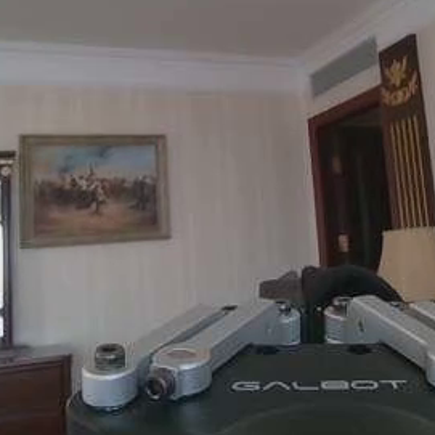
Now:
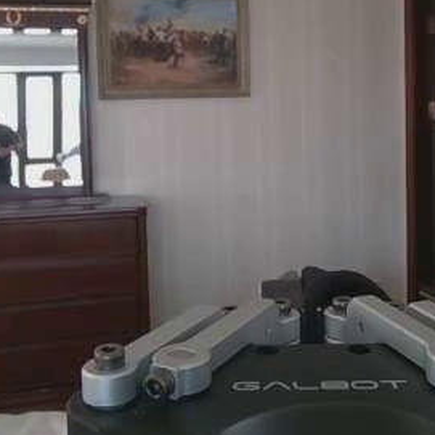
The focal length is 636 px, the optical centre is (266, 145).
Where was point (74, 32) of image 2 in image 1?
out of view
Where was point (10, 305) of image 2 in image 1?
out of view
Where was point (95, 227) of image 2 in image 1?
[17, 380]
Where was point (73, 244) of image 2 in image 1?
out of view
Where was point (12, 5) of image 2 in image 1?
out of view
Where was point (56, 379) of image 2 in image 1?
out of view
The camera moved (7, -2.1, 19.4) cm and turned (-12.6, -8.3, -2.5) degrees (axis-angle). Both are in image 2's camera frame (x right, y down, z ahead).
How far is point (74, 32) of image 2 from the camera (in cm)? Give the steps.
In image 1: out of view, so can't triangulate
Depth ≈ 320.3 cm
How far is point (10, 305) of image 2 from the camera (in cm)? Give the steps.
In image 1: out of view, so can't triangulate
Depth ≈ 274.3 cm
